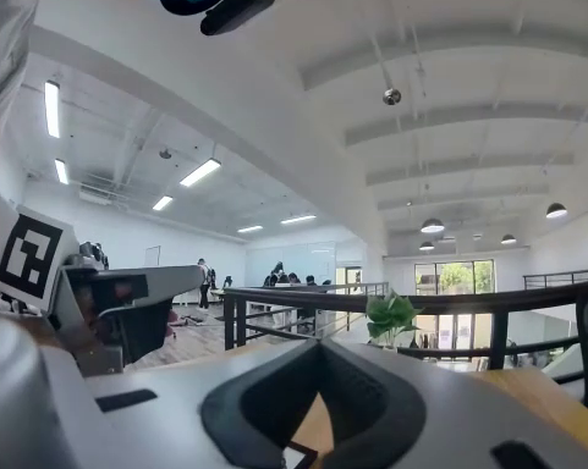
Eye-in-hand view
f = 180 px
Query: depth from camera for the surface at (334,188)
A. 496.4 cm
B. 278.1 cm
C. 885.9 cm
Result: B
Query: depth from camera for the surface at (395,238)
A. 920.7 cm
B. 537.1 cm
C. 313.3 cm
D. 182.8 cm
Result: B
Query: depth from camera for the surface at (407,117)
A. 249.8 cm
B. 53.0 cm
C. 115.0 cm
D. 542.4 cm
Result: A
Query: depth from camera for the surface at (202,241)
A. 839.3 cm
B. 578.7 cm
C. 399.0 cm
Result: B
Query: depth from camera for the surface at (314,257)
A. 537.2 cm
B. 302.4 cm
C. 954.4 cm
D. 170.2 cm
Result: A
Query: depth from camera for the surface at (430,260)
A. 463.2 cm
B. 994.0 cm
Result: A
